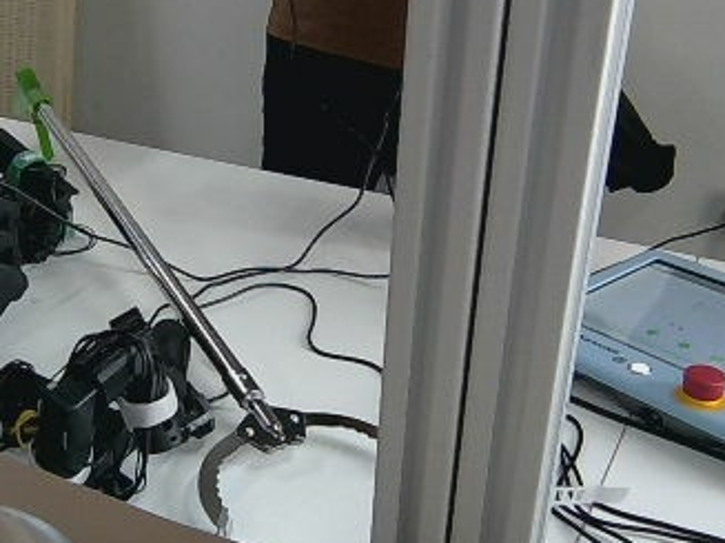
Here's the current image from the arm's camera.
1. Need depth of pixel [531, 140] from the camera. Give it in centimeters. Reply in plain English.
I'd estimate 32.1 cm.
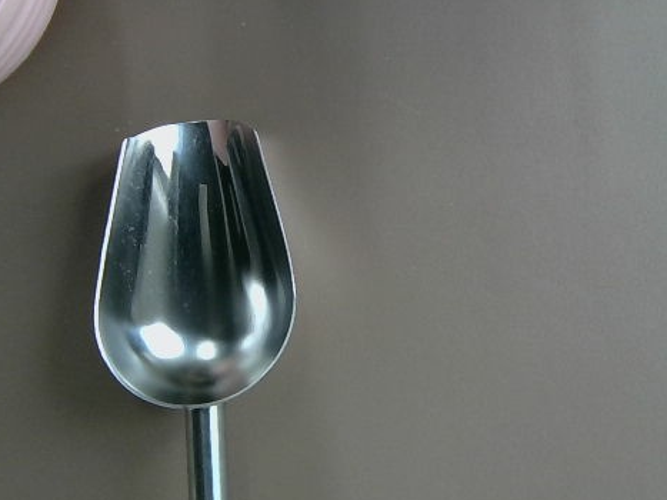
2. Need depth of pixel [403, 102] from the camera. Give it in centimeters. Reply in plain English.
I'd estimate 34.5 cm.
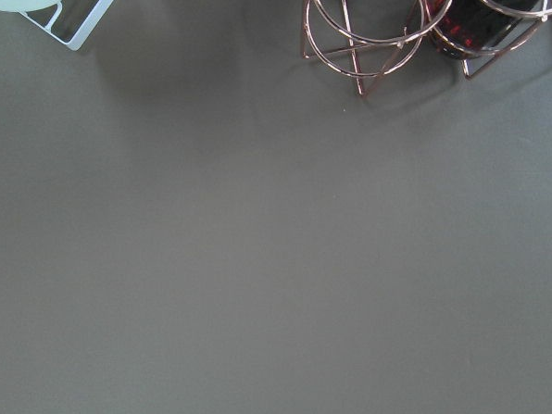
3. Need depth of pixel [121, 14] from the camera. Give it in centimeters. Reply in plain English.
I'd estimate 38.1 cm.
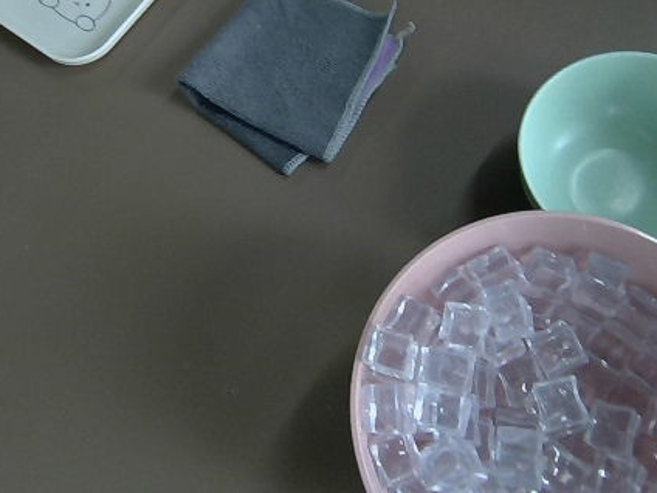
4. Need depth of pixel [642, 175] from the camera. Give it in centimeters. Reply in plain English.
I'd estimate 47.1 cm.
